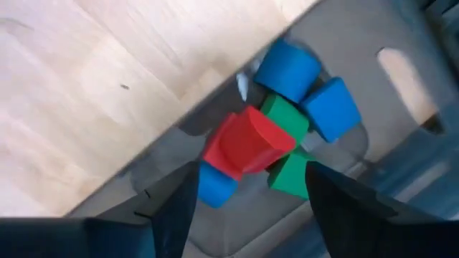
Question: Does the small blue block at [328, 107] lie within pixel columns 0 to width / 2?
Answer: no

Question: The gripper is over the small blue block at [328, 107] and must go to the red block at [255, 142]. Which way across the image should it move, left or right?
Answer: left

